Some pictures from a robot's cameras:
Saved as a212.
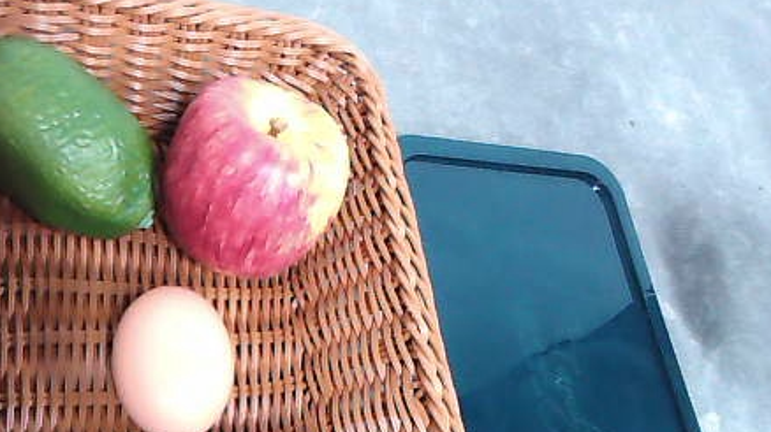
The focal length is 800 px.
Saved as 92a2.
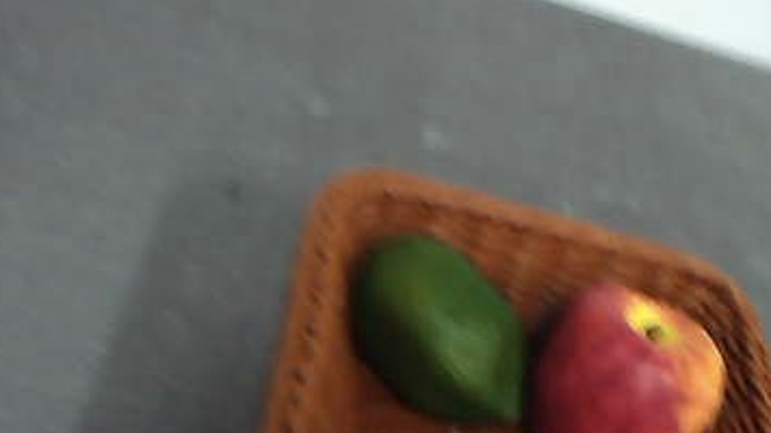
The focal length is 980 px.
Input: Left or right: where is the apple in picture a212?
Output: left
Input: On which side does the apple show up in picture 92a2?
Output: right
